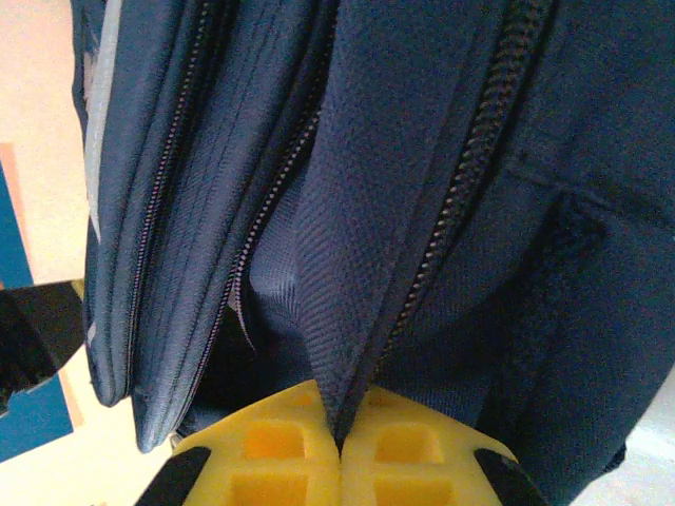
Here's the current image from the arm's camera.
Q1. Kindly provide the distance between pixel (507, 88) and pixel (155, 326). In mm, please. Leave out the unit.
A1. 107

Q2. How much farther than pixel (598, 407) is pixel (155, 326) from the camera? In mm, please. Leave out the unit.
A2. 38

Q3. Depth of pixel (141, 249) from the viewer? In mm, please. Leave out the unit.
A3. 108

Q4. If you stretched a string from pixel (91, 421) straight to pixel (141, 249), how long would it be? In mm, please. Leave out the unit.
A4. 642

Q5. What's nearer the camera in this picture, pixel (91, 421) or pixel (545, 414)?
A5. pixel (545, 414)

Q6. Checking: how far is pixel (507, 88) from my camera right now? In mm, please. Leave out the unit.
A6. 59

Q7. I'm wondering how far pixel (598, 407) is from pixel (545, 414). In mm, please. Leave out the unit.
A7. 10

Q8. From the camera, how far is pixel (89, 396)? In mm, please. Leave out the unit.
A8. 604

